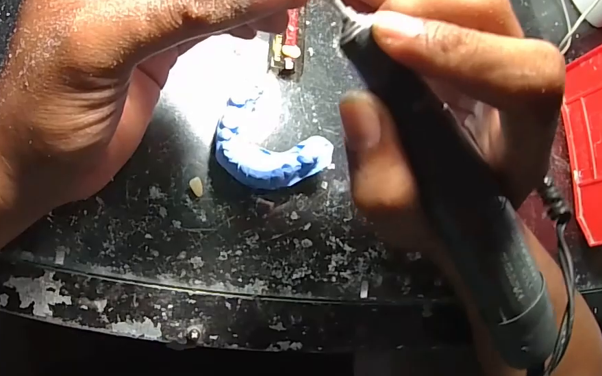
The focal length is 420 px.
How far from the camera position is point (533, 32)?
36.3cm

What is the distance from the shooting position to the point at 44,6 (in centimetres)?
11.1

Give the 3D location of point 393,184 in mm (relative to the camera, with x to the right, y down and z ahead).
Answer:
(27, -1, 119)

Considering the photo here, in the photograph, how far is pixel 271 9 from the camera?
0.121m

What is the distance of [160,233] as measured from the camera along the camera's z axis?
221 mm

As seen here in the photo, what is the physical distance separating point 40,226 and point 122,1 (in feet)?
0.492

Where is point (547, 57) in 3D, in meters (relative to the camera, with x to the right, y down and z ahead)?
(0.065, -0.030, 0.091)

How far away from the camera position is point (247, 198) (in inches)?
9.43

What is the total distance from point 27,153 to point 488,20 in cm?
15.2

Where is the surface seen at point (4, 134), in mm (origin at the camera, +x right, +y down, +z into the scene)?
(-97, -17, 114)

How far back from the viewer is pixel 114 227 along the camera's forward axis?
21.3cm

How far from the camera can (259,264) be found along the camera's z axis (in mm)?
238

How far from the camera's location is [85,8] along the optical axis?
0.108 meters

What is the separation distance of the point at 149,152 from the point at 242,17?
128 mm

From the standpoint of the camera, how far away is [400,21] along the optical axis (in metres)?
0.107
